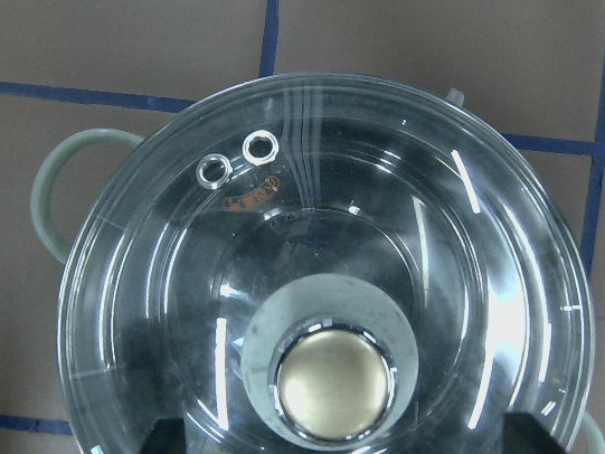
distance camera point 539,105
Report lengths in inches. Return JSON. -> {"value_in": 14.6}
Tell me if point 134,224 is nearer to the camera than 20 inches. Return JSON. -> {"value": true}
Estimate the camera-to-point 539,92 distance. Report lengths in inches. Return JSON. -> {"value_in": 14.6}
